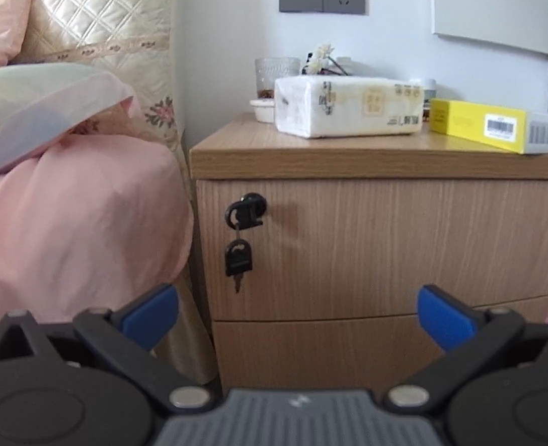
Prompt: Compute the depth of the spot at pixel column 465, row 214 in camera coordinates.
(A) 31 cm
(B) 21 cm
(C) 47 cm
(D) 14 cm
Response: (A)

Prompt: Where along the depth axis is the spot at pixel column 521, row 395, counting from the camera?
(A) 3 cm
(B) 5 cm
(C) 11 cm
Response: (B)

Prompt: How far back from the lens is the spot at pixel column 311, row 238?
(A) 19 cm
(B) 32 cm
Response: (B)

